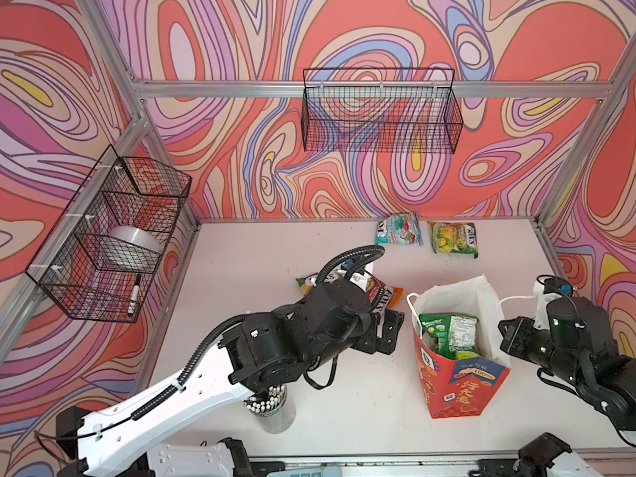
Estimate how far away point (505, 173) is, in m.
1.156
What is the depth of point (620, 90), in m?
0.915
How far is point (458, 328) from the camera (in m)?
0.801
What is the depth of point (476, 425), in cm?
82.9
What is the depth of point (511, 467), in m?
0.761
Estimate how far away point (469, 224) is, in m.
1.200
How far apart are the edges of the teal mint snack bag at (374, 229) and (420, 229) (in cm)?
15.4
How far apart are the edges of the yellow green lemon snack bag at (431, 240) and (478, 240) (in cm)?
14.5
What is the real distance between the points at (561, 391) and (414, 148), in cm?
77.2
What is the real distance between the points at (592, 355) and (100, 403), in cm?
95.0
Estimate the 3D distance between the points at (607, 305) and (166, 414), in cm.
104.1
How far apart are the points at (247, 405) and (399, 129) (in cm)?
80.9
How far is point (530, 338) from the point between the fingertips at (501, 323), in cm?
11.1
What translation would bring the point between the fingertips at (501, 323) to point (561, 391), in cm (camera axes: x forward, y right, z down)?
-17.1, 1.7, 6.5
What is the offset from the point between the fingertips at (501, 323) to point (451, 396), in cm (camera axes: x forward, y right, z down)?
6.0, -7.8, 16.3
